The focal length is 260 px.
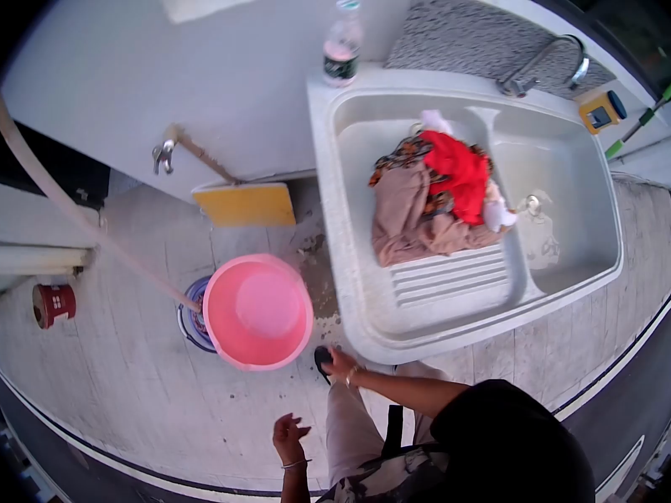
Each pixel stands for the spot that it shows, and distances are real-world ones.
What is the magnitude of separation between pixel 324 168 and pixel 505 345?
4.712ft

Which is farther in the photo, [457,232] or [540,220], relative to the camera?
[540,220]

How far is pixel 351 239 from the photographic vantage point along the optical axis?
38.9 cm

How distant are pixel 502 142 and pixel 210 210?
43.42 inches

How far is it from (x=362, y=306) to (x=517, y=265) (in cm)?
33.0

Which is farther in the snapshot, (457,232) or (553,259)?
(553,259)

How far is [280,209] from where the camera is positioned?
1.031 meters

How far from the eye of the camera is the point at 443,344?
0.369m

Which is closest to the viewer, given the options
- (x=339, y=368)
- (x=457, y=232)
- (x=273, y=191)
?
(x=457, y=232)

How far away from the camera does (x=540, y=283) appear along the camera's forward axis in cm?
62.8

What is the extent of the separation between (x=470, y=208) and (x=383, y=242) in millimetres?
155

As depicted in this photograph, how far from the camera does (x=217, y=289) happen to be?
719 mm

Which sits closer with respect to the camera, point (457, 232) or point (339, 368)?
point (457, 232)

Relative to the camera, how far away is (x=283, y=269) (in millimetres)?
716

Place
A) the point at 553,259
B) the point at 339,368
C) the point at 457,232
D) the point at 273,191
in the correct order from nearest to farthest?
the point at 457,232 → the point at 339,368 → the point at 553,259 → the point at 273,191

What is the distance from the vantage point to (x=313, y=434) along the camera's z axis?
116.5cm

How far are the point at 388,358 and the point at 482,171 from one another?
325 millimetres

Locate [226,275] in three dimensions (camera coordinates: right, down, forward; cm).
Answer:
(-32.4, 6.7, 71.5)

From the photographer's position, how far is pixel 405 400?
1.360 feet

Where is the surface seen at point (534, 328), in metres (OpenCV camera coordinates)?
(1.207, 0.460, 1.176)

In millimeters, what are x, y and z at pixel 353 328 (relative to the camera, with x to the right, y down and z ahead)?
(27, 115, 375)

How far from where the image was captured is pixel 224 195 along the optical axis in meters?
0.922

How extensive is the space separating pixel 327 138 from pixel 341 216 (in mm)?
131
